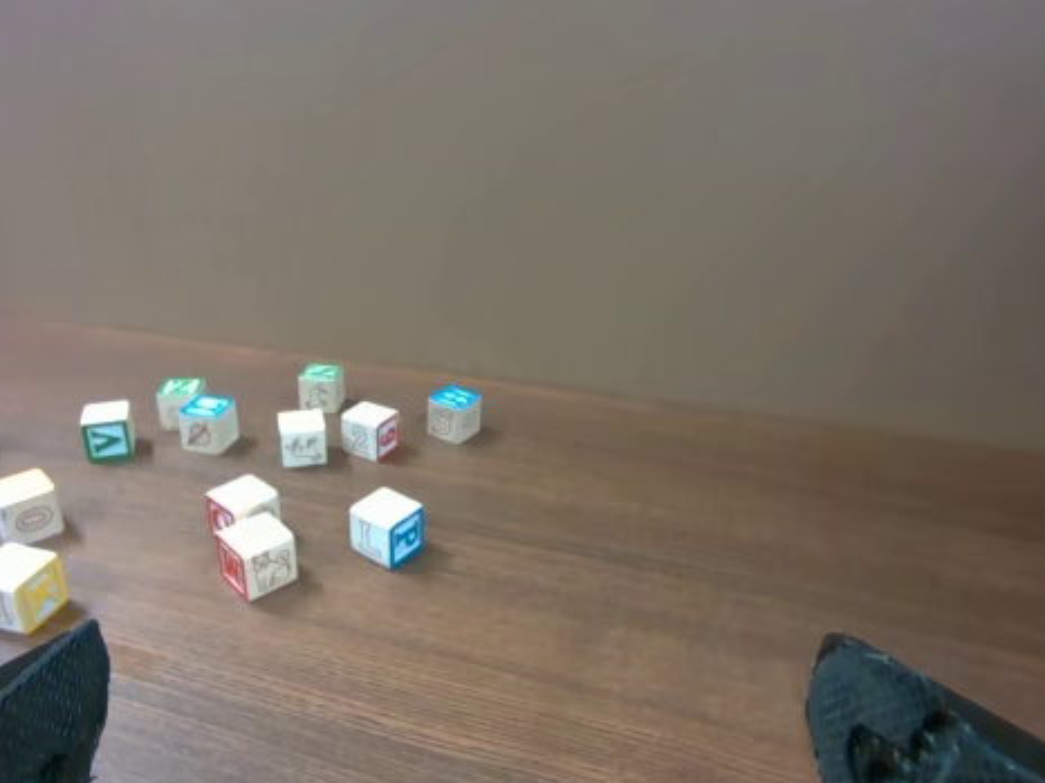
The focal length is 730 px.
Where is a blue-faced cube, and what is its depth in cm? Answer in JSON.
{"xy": [389, 517], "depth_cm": 39.7}
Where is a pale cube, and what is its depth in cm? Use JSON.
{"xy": [14, 582], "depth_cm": 33.8}
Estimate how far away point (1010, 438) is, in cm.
55.8
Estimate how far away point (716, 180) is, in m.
0.54
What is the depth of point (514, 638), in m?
0.36
